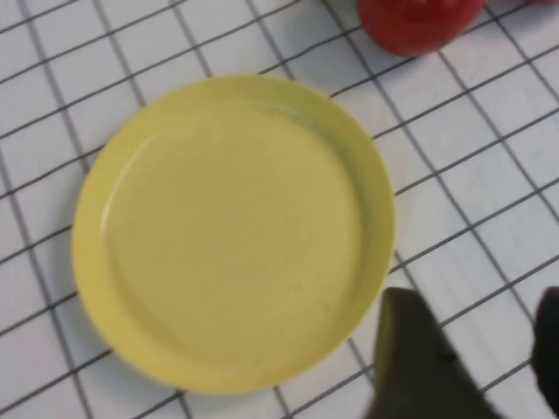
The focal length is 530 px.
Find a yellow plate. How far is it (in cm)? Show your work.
Position in the image: (233, 227)
Opposite edges: (90, 317), (376, 151)
Apparent size = √((376 − 90)² + (317 − 151)²) = 331 px
Real size ≈ 19.4 cm
Distance = focal length × real size / apparent size = 530 × 19.4 / 331 = 31.1 cm
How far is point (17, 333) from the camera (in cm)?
31.6
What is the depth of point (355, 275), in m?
0.311
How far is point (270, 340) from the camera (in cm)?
30.5
